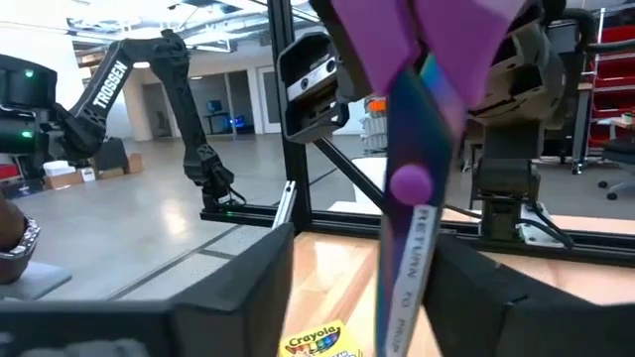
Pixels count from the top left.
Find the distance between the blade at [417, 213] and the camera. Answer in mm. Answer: It's 75 mm away.
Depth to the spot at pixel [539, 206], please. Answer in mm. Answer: Depth: 582 mm.
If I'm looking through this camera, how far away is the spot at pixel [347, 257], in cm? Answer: The depth is 54.0 cm.
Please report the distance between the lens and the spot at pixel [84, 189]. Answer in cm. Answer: Maybe 477.4 cm.
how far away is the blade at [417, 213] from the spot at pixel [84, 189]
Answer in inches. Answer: Straight line: 231.5 in.
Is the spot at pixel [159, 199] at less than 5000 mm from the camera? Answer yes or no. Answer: Yes
